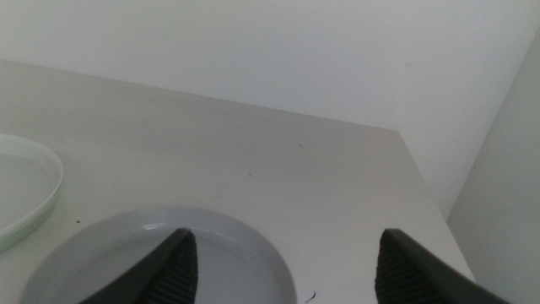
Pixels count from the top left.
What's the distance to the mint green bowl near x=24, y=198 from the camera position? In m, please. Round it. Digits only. 0.35
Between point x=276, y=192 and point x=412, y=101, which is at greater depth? point x=412, y=101
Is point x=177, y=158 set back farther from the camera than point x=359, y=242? yep
